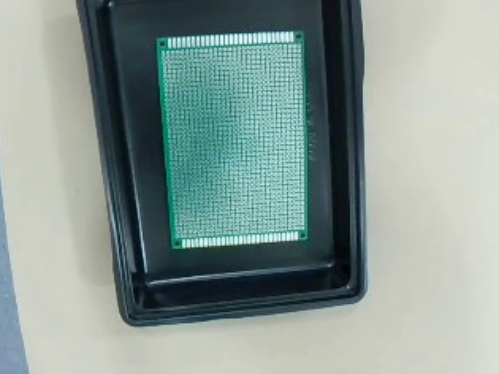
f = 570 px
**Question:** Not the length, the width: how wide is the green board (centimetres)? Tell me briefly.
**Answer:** 8.1 centimetres wide.

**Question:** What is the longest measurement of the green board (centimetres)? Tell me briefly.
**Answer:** 11.9 centimetres or so.

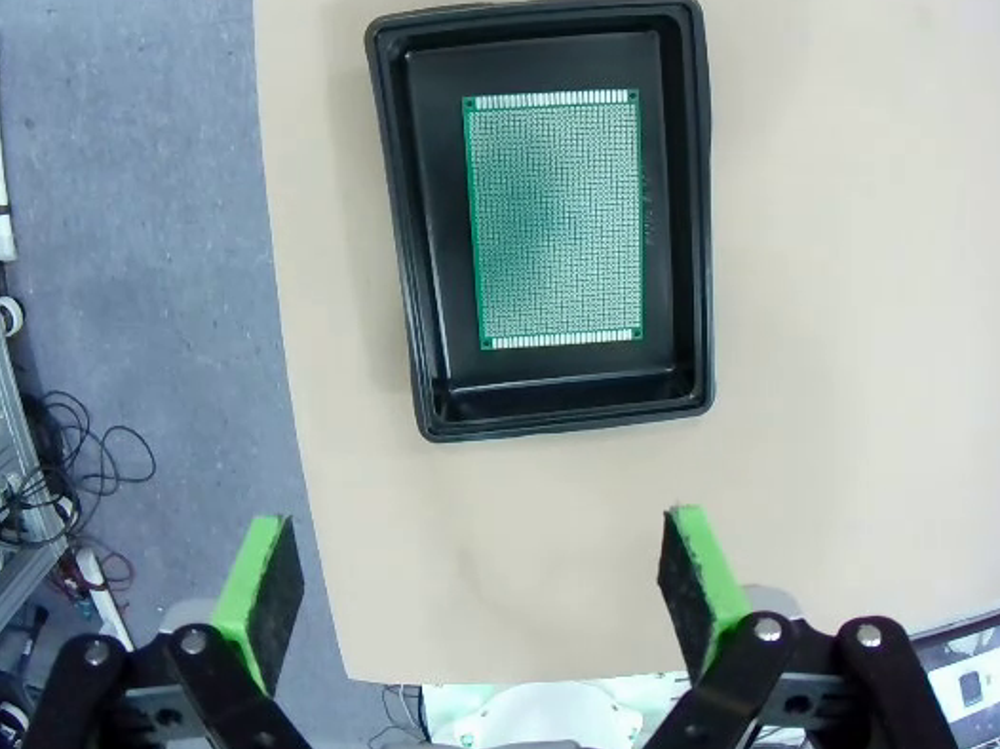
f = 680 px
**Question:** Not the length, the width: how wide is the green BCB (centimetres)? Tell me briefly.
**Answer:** 8.0 centimetres wide.

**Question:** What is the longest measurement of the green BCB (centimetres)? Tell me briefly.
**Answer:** 11.9 centimetres or so.

